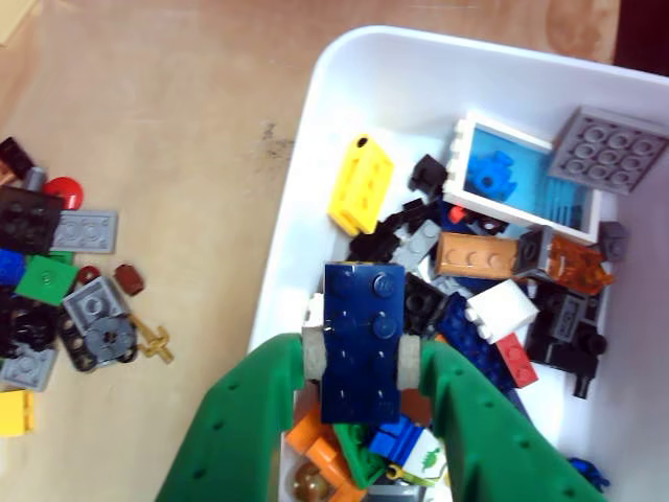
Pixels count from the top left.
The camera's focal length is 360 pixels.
**How far is the spot at [469, 244] to the spot at [7, 425], in mm?**
~193 millimeters

**What is the depth value of the spot at [7, 425], in mm?**
~139 millimeters

**The spot at [416, 249] — depth, in mm?**
~141 millimeters

**How far does the camera sit from the spot at [95, 289], in mm?**
~143 millimeters

**Calculate the distance from the spot at [95, 289] to the spot at [10, 432]. (Unit: mm)**
~65 millimeters

**Find the real distance, not the image one, between the spot at [416, 249] and the spot at [43, 368]. (Unit: mm)**
~154 millimeters

